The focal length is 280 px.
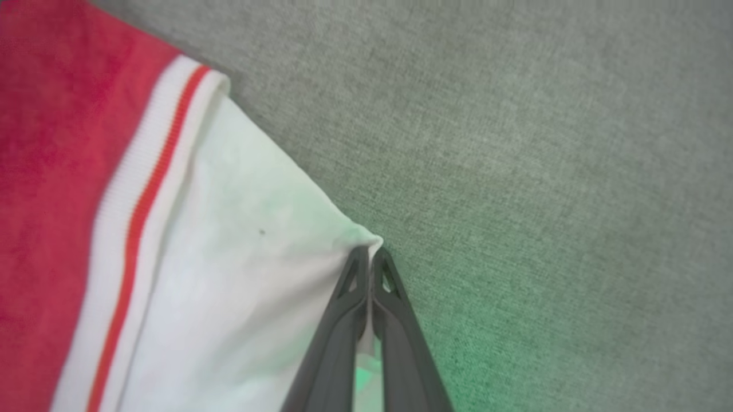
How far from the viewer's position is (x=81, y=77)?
0.083 m

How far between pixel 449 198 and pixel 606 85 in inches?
3.30

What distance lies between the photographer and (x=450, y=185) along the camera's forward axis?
0.333 feet

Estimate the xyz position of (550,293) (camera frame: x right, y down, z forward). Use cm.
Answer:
(7.2, 3.5, 10.8)

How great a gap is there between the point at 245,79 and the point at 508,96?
9.4cm

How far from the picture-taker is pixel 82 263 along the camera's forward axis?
0.082 m

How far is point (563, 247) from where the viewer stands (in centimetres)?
10.9

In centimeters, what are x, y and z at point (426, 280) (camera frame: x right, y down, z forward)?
(2.2, 2.7, 10.1)

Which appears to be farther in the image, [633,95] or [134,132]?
[633,95]

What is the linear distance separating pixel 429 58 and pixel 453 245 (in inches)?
2.68

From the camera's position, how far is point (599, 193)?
0.111 meters

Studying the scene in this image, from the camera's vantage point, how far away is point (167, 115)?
8.3cm

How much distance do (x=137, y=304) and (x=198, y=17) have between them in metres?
0.094

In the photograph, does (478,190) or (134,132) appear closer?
(134,132)

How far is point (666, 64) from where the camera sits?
118 millimetres

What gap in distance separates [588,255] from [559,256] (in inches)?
0.55

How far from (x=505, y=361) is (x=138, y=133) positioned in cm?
14.9

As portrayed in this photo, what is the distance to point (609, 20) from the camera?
113 mm

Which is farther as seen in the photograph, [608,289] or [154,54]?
[608,289]

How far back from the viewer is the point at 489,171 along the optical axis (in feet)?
0.340

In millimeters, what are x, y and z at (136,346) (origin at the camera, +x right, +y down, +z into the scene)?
(-70, 44, 85)
